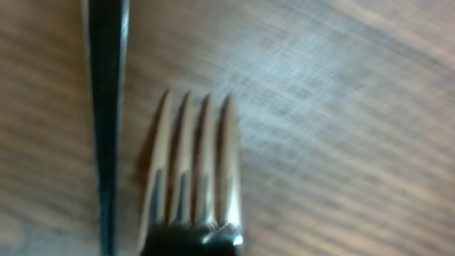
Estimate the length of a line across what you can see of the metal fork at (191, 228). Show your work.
Actual size ≈ 3.0 cm
Edges: (141, 226), (242, 231)
Size in pixels = sqrt((242 - 141)^2 + (231 - 226)^2) = 101 px
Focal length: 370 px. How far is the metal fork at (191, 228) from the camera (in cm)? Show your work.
Distance = focal length * actual size / size in pixels = 370 * 3.0 / 101 = 11.0 cm
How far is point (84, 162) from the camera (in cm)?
10.5
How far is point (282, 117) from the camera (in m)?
0.11
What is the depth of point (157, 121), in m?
0.10
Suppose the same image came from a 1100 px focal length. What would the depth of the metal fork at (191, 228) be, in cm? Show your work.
Distance = focal length * actual size / size in pixels = 1100 * 3.0 / 101 = 32.7 cm
